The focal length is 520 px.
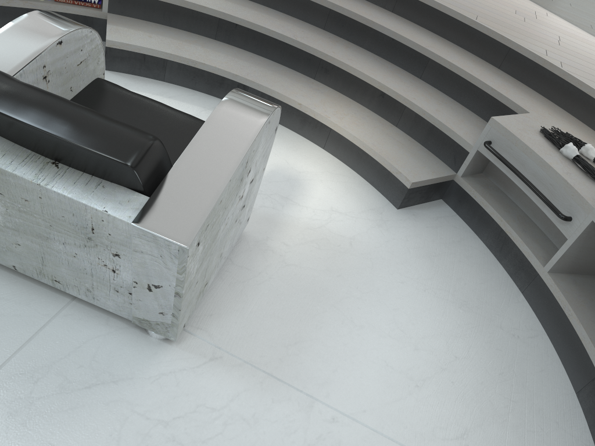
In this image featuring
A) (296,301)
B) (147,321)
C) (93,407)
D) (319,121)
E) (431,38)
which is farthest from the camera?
(431,38)

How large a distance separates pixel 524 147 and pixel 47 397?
82.5 inches

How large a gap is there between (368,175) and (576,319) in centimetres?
114

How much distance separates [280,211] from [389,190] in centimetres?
62

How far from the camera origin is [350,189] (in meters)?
2.58

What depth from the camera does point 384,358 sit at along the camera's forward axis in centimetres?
182

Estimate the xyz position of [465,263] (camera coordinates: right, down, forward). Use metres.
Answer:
(0.78, 0.26, 2.39)

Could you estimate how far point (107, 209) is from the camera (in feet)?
4.05

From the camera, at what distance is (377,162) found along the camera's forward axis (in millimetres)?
2600

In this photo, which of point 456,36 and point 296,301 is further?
point 456,36

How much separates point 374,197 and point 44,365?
1.66 meters

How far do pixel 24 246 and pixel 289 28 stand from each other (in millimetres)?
2107

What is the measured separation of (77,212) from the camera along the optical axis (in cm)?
127

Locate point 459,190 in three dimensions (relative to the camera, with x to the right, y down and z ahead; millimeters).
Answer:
(840, -87, 2662)

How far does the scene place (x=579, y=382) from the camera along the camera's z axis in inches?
77.3

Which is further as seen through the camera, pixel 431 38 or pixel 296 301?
pixel 431 38

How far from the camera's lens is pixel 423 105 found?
9.06ft

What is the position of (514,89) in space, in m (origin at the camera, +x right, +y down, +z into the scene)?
(1.21, -0.66, 2.87)

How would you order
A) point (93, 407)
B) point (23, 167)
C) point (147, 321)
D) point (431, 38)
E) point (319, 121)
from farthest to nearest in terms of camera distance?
point (431, 38) > point (319, 121) > point (147, 321) > point (93, 407) > point (23, 167)

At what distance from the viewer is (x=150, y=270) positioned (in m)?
1.34

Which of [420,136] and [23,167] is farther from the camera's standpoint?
[420,136]

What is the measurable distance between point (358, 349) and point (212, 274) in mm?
580

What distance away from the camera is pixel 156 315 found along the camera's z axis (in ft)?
4.94
